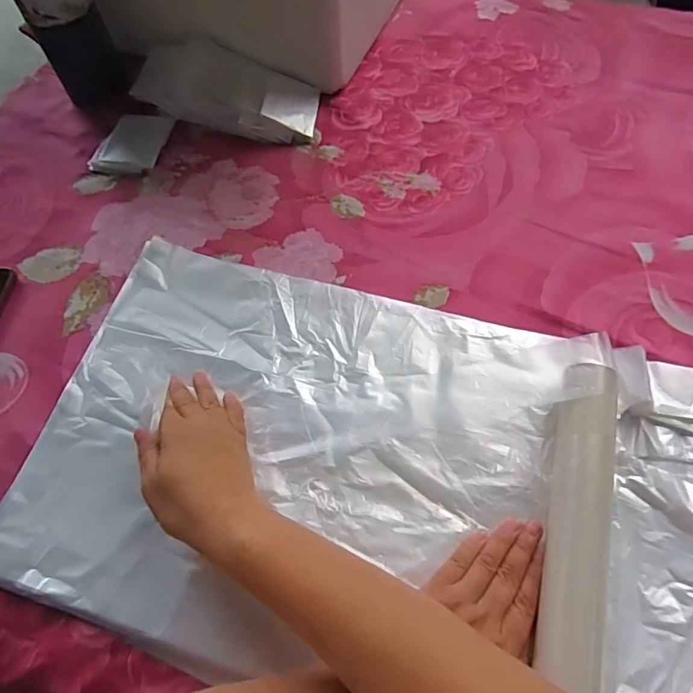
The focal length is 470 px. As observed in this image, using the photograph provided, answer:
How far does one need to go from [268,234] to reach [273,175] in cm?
8.3

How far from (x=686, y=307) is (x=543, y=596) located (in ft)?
0.984

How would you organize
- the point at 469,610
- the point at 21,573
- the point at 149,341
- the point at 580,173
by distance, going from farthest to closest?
the point at 580,173
the point at 149,341
the point at 21,573
the point at 469,610

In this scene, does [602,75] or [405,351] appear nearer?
[405,351]

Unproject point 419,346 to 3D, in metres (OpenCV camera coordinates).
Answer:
(0.064, 0.000, 0.421)

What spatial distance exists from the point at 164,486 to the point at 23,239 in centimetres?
36.2

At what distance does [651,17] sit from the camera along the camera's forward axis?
2.071 feet

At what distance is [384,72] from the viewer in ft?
1.995

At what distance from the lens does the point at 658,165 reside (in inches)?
20.37

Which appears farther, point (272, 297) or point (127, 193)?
point (127, 193)

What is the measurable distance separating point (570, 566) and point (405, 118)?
49.8cm

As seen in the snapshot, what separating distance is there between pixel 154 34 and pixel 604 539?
2.289 ft

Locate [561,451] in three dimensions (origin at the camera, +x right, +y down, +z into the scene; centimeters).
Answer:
(15.9, 7.8, 35.2)

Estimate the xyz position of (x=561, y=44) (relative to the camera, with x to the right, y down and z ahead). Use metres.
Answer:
(0.282, -0.396, 0.624)

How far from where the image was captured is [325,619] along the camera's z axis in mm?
252

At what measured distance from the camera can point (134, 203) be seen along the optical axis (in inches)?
20.42

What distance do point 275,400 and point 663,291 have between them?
37.5cm

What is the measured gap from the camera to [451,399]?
39.3 cm

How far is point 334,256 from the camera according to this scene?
0.479m

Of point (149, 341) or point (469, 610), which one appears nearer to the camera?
point (469, 610)

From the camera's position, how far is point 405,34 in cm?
64.5

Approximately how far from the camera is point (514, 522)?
345 millimetres

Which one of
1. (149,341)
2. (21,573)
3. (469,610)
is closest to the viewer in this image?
(469,610)
